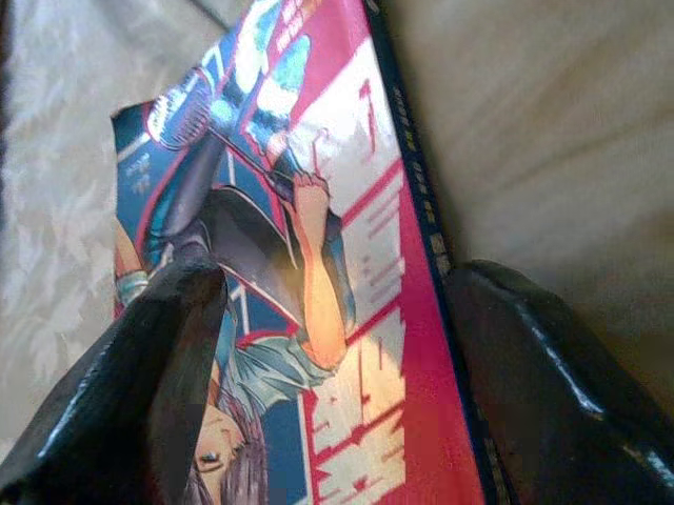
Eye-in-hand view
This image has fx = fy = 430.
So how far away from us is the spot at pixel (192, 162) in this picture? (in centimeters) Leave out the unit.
18.3

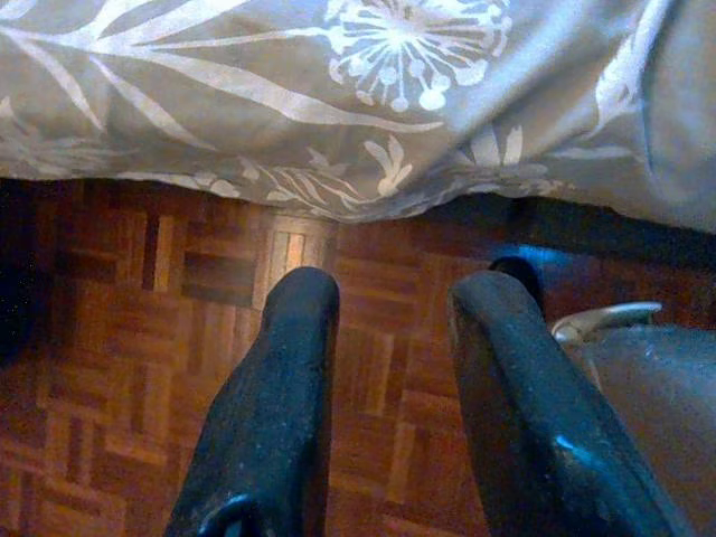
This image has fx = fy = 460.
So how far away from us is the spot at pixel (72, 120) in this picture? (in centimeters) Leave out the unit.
27.8

